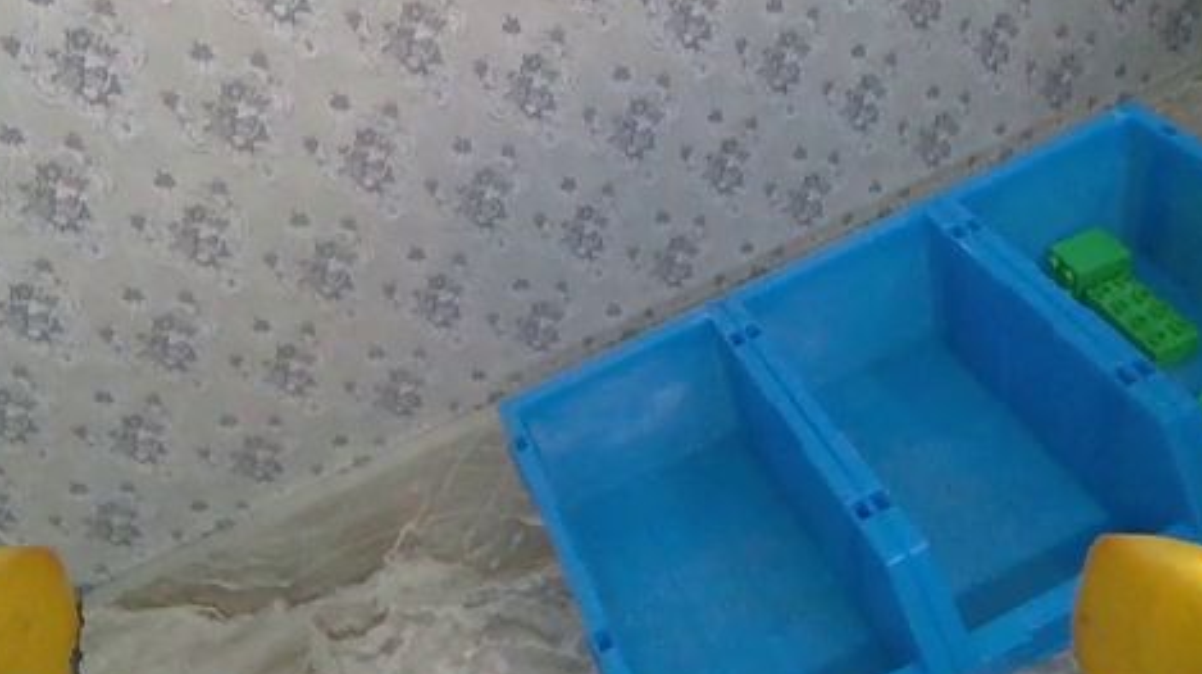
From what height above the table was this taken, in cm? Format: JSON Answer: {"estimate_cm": 56.6}
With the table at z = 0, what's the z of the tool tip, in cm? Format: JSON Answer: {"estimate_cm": 48.3}
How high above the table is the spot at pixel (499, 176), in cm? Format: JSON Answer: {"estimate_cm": 17.6}
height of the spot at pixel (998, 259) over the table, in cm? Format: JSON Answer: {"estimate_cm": 11.4}
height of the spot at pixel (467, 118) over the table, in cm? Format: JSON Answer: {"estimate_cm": 22.8}
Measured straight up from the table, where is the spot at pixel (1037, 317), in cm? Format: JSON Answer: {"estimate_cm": 10.8}
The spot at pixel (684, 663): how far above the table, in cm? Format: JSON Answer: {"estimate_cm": 0.0}
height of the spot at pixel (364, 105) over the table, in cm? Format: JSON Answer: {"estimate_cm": 26.6}
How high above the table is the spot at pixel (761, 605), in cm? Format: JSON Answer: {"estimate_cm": 0.0}
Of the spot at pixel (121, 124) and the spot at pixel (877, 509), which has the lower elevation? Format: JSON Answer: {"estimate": "spot at pixel (877, 509)"}
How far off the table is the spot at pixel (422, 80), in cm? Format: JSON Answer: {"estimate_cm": 26.6}
